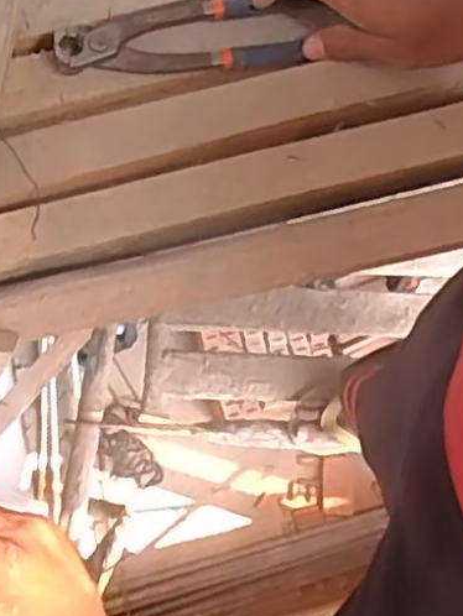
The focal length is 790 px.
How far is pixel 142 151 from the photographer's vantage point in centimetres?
46.0

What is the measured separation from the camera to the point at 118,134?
45.4 centimetres

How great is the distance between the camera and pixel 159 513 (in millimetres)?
2823

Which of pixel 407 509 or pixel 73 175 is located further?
pixel 407 509

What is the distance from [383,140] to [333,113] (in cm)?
3.2

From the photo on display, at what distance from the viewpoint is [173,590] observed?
2.74 meters

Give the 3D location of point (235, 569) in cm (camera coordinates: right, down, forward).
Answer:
(0.5, 85.8, 281.0)

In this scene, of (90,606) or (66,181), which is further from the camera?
(66,181)

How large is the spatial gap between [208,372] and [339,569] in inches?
69.39

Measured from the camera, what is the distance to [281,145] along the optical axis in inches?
18.31

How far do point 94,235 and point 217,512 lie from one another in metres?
2.54

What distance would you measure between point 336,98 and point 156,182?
0.388 feet

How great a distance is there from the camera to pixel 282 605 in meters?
2.77

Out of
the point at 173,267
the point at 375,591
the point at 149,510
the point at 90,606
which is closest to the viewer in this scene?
the point at 90,606

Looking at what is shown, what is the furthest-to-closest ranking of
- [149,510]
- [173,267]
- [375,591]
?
[149,510] > [375,591] > [173,267]

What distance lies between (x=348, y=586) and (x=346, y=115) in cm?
255.9

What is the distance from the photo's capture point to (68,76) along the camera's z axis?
457 millimetres

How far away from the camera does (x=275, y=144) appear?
46.8cm

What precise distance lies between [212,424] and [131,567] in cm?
164.6

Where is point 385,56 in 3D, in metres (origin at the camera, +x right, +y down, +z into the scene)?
(0.089, -0.146, 0.454)

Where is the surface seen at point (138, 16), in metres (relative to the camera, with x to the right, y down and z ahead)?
(-0.056, -0.178, 0.463)

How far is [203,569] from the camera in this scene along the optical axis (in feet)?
9.16

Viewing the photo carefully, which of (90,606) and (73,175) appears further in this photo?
(73,175)
